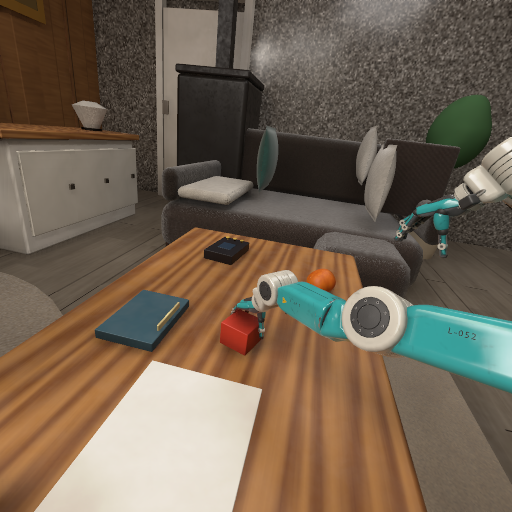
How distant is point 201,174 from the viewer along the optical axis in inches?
96.38

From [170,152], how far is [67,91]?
1.241m

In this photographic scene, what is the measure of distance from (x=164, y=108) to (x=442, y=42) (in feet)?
9.907

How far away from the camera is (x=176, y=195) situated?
2080 millimetres

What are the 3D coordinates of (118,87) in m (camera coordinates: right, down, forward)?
(-1.732, -2.122, 3.631)

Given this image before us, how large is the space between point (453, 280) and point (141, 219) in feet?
9.320

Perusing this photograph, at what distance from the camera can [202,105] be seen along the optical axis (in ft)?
9.010

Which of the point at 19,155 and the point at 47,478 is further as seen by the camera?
the point at 19,155

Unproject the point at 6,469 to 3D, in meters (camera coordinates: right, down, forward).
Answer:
(-0.318, 0.272, 0.368)

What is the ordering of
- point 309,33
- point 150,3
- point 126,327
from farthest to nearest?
point 150,3, point 309,33, point 126,327

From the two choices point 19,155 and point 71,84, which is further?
point 71,84

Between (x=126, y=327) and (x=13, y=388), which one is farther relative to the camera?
(x=126, y=327)

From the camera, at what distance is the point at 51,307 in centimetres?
141.0

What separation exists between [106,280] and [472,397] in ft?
6.293

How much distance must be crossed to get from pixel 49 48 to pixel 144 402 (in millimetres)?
3941

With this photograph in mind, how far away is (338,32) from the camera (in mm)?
2975

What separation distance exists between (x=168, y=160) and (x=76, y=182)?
1.745 meters

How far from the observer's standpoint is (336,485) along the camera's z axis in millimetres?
396

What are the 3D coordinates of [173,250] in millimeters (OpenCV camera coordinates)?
(-306, -20, 1069)

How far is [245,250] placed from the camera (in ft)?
3.659

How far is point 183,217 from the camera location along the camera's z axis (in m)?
2.091

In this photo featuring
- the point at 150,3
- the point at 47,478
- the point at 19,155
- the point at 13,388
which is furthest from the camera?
the point at 150,3

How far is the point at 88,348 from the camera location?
0.574 m
